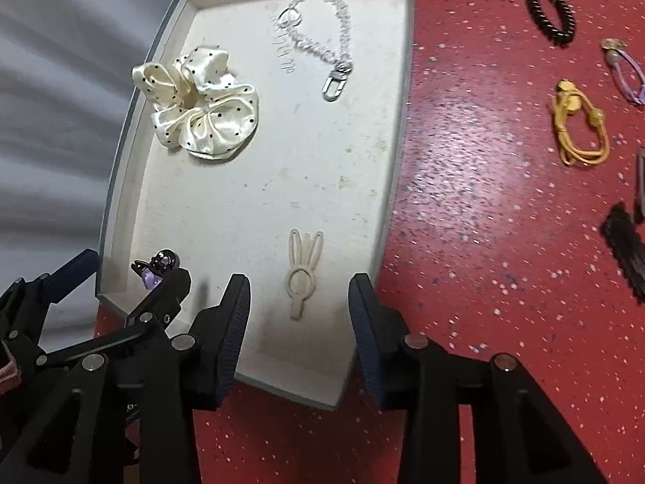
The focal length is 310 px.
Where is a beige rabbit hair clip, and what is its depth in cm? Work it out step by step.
Location: (303, 273)
Edge pixels: (296, 320), (307, 233)
Apparent size = √((307 - 296)² + (320 - 233)²) = 88 px
Real size ≈ 5.7 cm
Distance = focal length × real size / apparent size = 310 × 5.7 / 88 = 20.1 cm
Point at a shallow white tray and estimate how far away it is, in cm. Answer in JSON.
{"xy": [401, 103], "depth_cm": 17.7}
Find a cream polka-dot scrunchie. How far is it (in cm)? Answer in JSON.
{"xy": [200, 103], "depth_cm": 21.5}
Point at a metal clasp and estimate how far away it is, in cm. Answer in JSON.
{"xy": [331, 32], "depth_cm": 20.3}
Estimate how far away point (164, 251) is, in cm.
22.1
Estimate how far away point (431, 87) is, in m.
0.181
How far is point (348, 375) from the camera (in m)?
0.171
